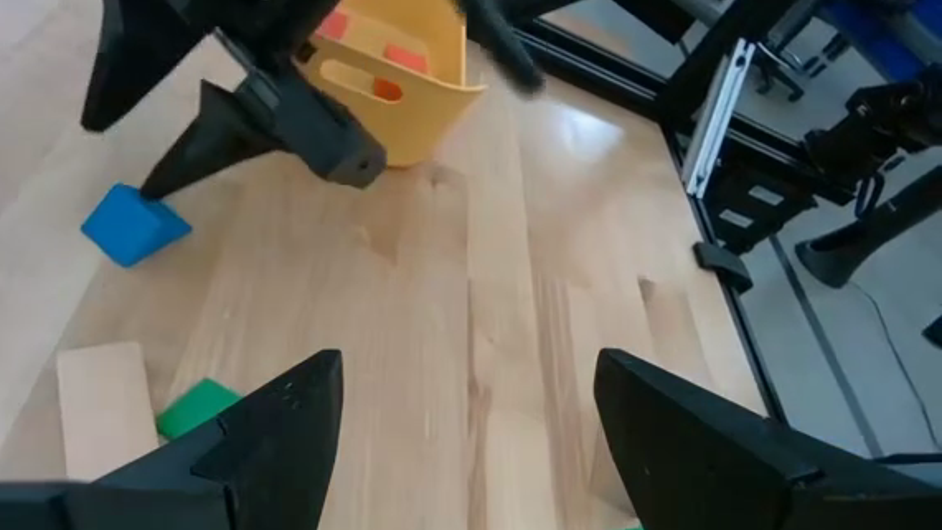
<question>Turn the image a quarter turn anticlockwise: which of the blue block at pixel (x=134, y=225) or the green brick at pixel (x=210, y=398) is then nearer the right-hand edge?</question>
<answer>the green brick</answer>
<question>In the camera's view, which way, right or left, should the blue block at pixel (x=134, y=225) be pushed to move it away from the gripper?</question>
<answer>left</answer>
